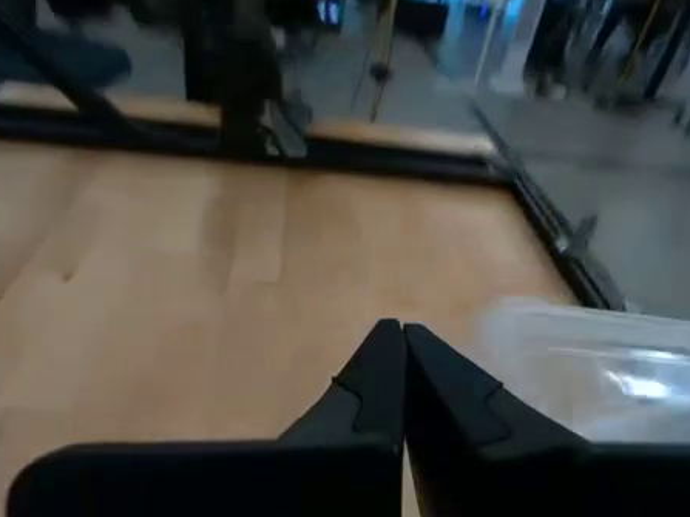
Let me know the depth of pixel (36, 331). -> 37.7 centimetres.
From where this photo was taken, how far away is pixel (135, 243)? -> 48.0 centimetres.
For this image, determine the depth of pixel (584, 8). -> 402.6 centimetres.
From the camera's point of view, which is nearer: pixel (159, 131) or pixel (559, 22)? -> Pixel (159, 131).
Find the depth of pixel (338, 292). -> 46.1 centimetres.
